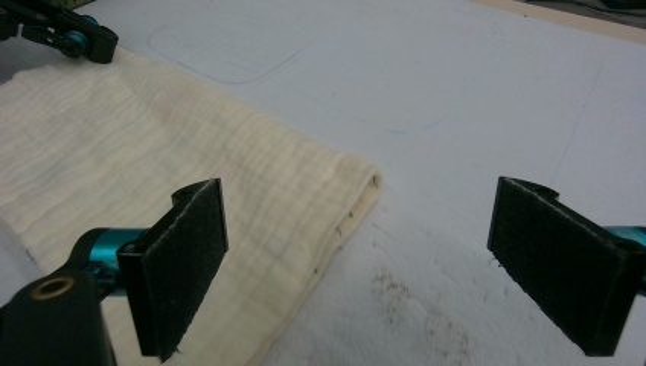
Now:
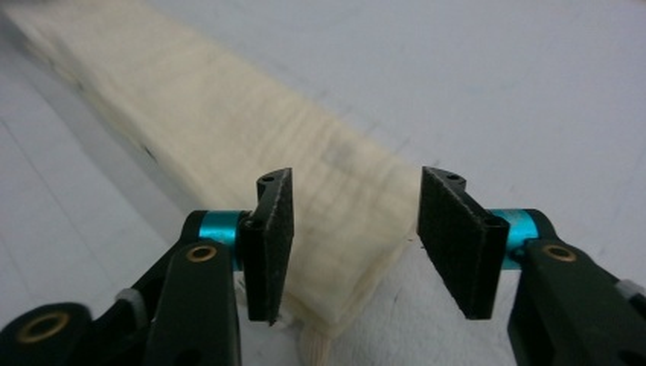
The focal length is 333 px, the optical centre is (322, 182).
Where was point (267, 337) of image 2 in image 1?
out of view
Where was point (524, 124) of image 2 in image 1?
[443, 156]
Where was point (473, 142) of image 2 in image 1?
[393, 180]
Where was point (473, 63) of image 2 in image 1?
[398, 98]
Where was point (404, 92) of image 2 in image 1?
[332, 135]
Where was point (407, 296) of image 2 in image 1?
[322, 343]
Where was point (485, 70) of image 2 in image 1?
[409, 105]
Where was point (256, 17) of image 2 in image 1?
[198, 70]
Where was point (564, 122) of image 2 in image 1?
[479, 151]
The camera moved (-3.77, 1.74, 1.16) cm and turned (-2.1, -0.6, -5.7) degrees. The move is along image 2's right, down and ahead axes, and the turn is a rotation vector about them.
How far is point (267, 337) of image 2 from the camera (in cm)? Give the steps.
In image 1: out of view, so can't triangulate
Depth by eye ≈ 11.8 cm
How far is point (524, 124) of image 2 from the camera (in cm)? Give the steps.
In image 1: (443, 156)
Lens distortion: small
With the camera's turn undone = (443, 156) rotated by (2.1, 0.6, 5.7) degrees = (450, 156)
Shift in x = 450 − 524 = -74 px
Pixels from centre = 450 − 322 = 128 px
Depth = (focal length × move right − pixels from centre × move ahead) ÷ shift = (333 × (-3.77) − 128 × 1.16) ÷ (-74) = (-1255.41 − 148.48) ÷ (-74) = -1403.89 ÷ (-74) = 19.0 cm
